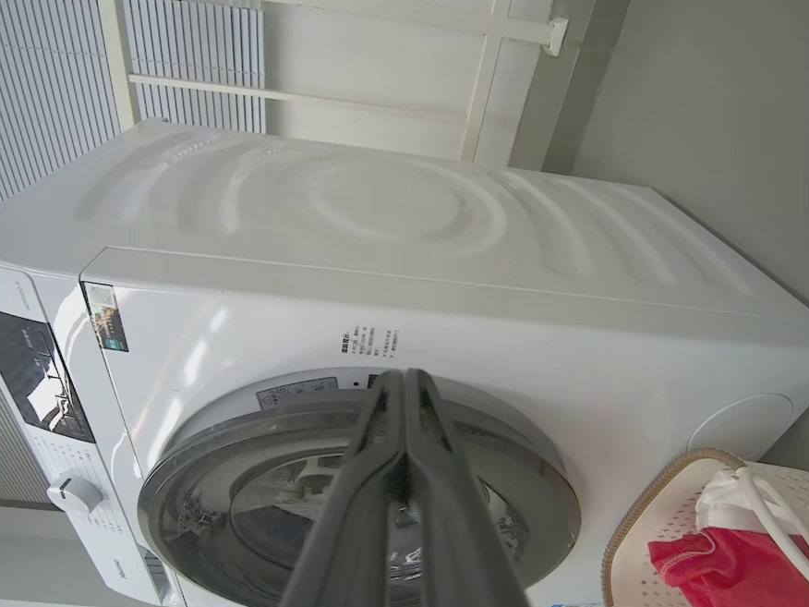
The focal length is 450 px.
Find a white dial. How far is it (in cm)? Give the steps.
Location: (72, 491)
Endpoints: (53, 481), (94, 508)
Apparent span = √((94 - 53)² + (508 - 481)²) = 49 px
Real span ≈ 5.7 cm
Distance from the camera = focal length · real span / apparent span = 450 · 5.7 / 49 = 52.3 cm
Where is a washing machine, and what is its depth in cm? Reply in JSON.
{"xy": [220, 272], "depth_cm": 39.0}
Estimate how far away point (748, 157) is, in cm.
57.8
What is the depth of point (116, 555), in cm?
61.7
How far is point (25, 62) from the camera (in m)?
1.112
